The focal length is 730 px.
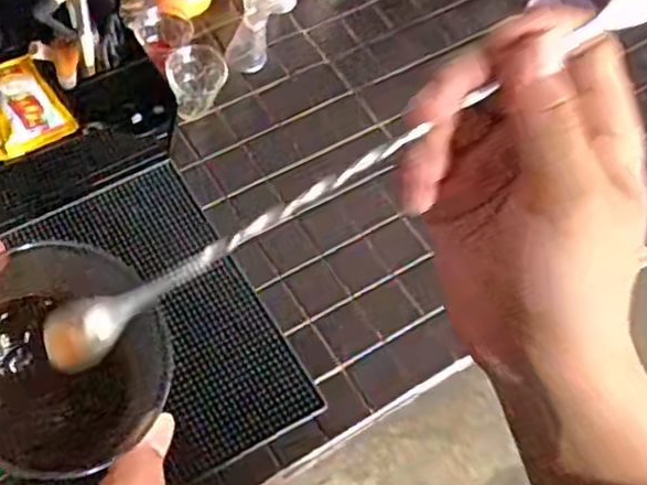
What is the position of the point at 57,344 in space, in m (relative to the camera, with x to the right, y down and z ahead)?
(-0.090, 0.035, 0.233)

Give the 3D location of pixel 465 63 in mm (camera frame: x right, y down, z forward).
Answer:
(46, -62, 264)

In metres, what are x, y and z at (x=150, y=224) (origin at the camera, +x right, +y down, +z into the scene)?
(-0.177, -0.018, 0.716)

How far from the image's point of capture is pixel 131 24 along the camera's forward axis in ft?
2.401

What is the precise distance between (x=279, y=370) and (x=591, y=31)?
461mm

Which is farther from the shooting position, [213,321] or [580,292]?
[213,321]

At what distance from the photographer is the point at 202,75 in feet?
2.533

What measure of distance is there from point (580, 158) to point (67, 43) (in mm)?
475

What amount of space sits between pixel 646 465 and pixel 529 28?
0.555 feet

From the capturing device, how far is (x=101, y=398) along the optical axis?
1.011ft

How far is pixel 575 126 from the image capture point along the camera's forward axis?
26.9cm

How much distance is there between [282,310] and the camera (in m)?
0.722

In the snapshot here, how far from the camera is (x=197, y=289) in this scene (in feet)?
2.225

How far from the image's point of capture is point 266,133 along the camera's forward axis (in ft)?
2.586

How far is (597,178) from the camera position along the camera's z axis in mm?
269

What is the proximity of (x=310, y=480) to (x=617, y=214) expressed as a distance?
52.25 inches

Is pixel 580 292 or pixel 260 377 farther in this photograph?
pixel 260 377

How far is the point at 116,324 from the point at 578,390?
17.0 centimetres

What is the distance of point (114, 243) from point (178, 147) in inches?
5.24

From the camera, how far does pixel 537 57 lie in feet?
0.869
